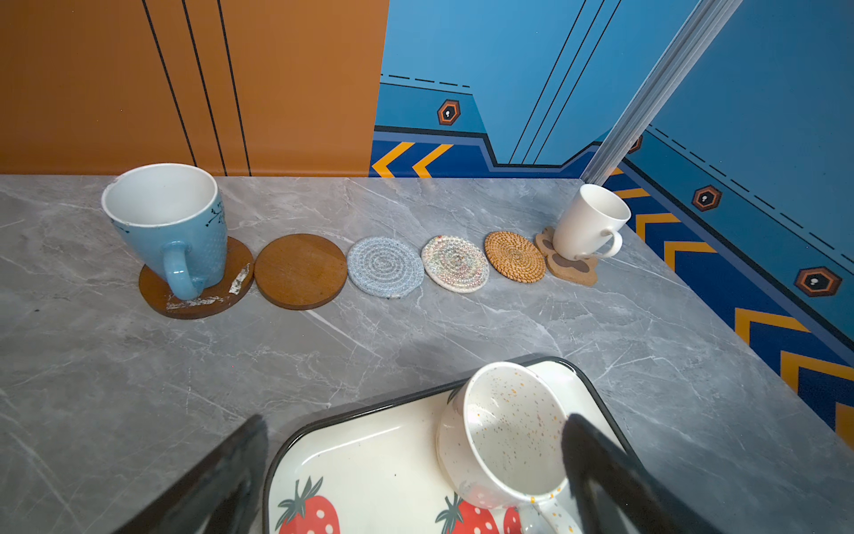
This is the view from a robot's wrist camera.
From the fingertips, the distance to the speckled cup @ (508, 438) comes to 25.4 cm.
